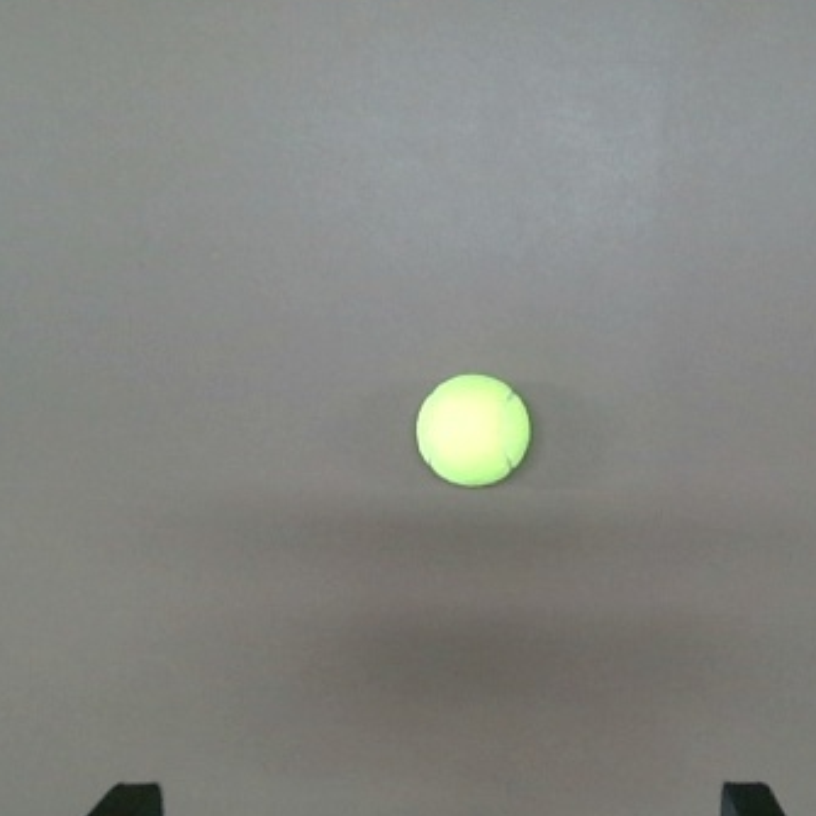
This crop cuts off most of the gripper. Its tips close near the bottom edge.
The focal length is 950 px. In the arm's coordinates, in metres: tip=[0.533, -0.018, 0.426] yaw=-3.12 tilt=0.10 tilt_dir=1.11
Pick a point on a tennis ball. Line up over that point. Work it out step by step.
Tennis ball: at (473, 425)
Spot straight below the gripper: (519, 428)
Error right in the image ≈ -0.026 m
Error up in the image ≈ 0.005 m
Image right, in the arm's axes = (cos(yaw), sin(yaw)) = (cos(-3.12), sin(-3.12)) = (-1.000, -0.022)
Image up, in the arm's axes = (-sin(yaw), cos(yaw)) = (0.022, -1.000)
Move = error right · image right + error up · image up = -0.026 · (-1.000, -0.022) + 0.005 · (0.022, -1.000) = (0.026, -0.004) m
Target = tip + move = (0.533, -0.018) + (0.026, -0.004) = (0.559, -0.022) m
Distance to move = √(0.026² + (-0.004)²) = 0.026 m
Lined up before the move (within 0.02 m)? 0.026 ≥ 0.02, so no
